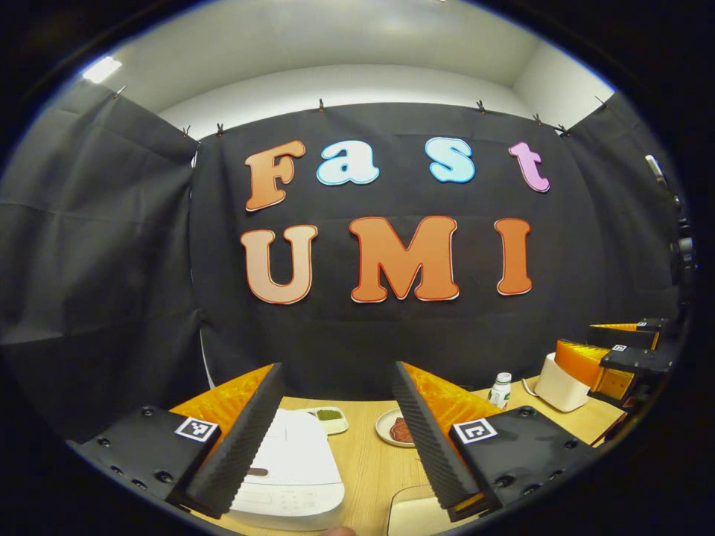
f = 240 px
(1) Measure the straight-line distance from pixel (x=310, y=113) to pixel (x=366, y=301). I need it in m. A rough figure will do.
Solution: 0.99 meters
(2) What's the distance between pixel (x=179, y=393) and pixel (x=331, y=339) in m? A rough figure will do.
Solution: 0.74 meters
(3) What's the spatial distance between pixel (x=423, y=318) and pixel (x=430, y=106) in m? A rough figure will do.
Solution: 1.02 meters
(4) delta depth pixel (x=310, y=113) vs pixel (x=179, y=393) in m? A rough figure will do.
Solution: 0.24 meters
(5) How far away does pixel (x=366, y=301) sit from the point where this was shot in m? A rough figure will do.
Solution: 0.77 meters
